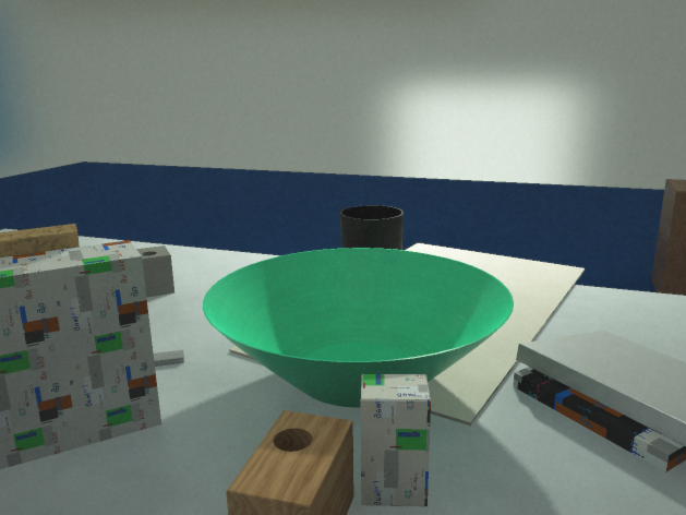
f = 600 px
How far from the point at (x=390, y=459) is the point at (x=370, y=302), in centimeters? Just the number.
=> 23
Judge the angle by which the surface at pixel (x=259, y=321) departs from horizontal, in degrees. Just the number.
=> 46
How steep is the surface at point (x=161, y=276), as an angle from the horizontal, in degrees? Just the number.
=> 90
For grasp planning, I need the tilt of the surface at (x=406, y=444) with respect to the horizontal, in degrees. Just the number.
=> 90
